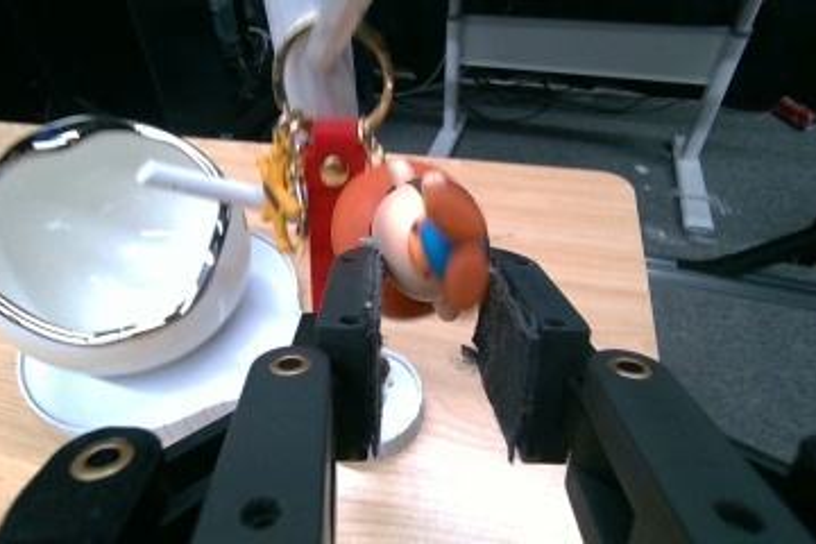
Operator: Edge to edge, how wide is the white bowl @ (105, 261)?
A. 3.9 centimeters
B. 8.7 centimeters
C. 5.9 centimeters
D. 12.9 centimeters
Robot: D
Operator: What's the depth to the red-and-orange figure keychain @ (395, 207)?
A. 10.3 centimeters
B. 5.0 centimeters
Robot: A
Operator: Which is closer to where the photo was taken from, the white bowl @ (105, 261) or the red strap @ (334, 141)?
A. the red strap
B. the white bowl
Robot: A
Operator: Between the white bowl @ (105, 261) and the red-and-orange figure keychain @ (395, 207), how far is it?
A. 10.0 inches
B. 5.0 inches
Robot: A
